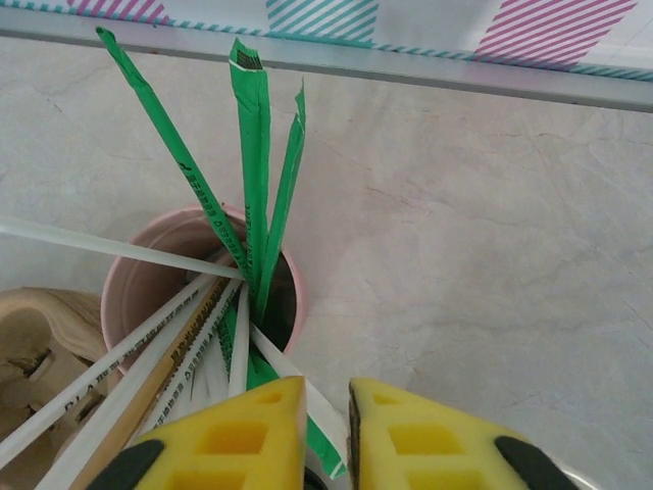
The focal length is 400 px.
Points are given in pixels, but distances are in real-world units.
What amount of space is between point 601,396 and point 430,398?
0.13 m

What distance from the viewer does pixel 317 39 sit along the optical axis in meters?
0.34

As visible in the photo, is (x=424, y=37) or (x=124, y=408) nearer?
(x=124, y=408)

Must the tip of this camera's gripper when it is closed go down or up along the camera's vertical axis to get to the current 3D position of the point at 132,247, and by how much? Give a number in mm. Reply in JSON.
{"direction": "up", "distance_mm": 35}

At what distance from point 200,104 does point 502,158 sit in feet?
0.81

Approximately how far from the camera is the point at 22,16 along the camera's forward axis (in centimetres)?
34.7

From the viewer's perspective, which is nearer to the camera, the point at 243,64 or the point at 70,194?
the point at 243,64

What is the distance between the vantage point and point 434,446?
71 mm

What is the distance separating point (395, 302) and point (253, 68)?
217mm

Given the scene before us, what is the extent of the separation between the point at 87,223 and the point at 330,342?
0.684 ft

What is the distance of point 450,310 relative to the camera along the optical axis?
0.30 meters

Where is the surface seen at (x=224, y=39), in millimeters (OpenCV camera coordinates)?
(-84, -179, 344)

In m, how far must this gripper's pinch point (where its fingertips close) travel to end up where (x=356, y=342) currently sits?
0.21

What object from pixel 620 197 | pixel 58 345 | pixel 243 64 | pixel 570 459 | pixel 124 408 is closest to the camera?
pixel 243 64

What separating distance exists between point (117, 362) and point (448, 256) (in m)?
0.23

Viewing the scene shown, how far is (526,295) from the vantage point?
0.30m

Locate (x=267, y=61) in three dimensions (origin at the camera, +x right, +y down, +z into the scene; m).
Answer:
(-0.046, -0.156, 0.337)

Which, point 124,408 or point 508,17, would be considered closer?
point 124,408

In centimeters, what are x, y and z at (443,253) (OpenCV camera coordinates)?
(9.3, 0.5, 30.8)

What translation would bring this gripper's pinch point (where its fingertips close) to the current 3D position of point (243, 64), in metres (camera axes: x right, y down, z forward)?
(-0.026, -0.092, 0.033)

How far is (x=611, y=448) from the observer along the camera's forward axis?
289 millimetres

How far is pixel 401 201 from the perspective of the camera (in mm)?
313

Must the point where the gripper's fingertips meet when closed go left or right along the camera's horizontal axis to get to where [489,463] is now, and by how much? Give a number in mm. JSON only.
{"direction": "right", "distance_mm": 22}

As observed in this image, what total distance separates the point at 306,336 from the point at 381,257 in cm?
8.2

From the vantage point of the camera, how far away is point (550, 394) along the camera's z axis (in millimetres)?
294

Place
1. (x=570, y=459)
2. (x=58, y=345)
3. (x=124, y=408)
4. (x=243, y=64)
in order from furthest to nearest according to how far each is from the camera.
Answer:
1. (x=570, y=459)
2. (x=58, y=345)
3. (x=124, y=408)
4. (x=243, y=64)

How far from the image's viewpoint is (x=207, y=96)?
0.32m
